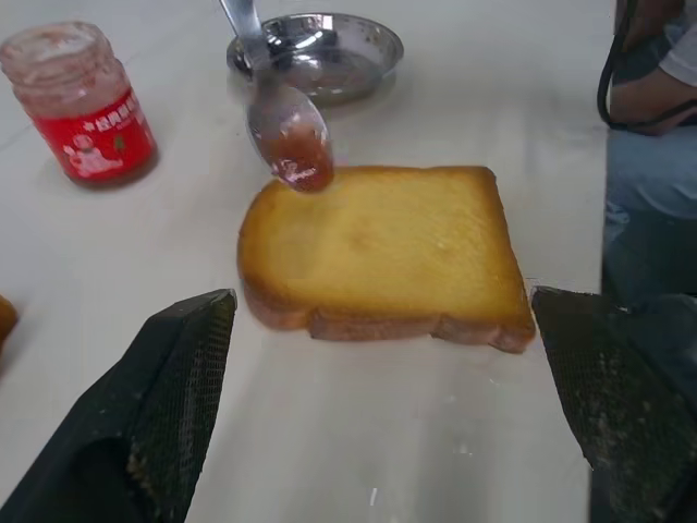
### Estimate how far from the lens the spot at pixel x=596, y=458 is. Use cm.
7.6 centimetres.

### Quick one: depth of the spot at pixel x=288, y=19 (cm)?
38.1 centimetres.

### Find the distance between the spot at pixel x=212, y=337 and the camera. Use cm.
8.4 centimetres.

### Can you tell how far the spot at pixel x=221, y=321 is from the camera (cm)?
9.0 centimetres.

